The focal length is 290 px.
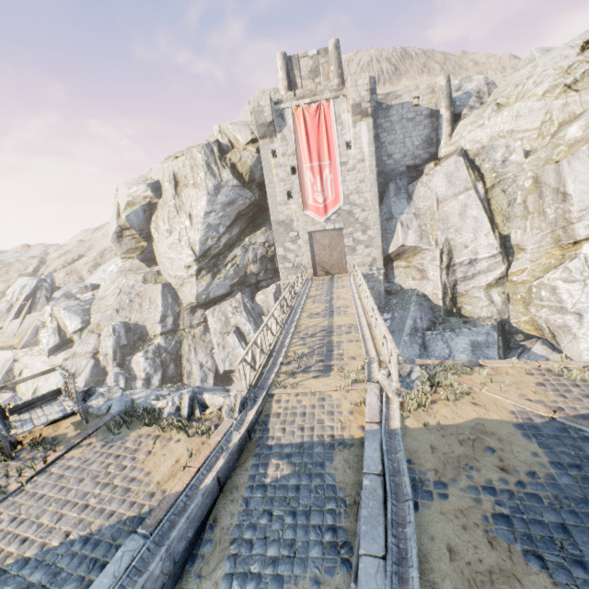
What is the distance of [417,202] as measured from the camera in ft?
81.0

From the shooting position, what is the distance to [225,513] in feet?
19.4

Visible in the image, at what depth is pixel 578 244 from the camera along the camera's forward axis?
54.3 feet

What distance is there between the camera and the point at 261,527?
554cm

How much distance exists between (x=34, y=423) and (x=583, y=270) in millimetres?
24452

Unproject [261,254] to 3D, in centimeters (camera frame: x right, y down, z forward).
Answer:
(-307, -376, 2764)

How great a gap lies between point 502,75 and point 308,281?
189 ft

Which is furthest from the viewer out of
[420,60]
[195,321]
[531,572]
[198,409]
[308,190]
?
[420,60]

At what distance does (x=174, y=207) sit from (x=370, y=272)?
1894 centimetres

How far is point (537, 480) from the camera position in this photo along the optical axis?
16.6 ft

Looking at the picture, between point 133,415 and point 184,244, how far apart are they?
67.4 ft

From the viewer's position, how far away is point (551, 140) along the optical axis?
63.0ft

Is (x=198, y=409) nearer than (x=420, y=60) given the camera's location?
Yes

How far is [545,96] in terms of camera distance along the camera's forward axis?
64.9ft

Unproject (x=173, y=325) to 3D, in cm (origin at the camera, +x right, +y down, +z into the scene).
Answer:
(-1139, 290, 2772)

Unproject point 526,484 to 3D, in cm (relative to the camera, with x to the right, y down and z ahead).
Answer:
(396, 324, 502)

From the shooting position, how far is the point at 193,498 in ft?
18.6

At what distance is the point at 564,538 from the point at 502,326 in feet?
61.5

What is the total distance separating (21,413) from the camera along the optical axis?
27.5ft

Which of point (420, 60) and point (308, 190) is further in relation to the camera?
point (420, 60)

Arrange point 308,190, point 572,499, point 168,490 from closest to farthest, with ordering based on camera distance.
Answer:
point 572,499 → point 168,490 → point 308,190

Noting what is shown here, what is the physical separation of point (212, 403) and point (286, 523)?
13.2ft

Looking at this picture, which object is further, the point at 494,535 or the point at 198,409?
the point at 198,409
